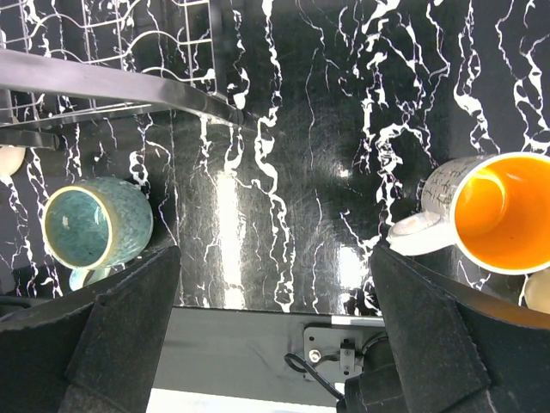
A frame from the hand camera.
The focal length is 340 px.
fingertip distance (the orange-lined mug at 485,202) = 0.284 meters
